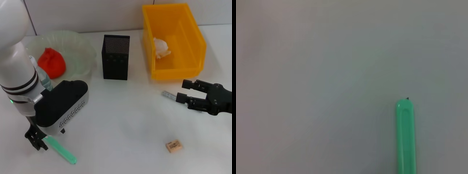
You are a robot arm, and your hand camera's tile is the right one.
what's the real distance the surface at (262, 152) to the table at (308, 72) About 8.3 cm
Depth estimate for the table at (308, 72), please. About 20.6 cm
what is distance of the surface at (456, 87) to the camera About 20.7 cm
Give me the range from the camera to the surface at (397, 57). About 20.8 cm
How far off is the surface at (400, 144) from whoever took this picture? About 20.0 cm
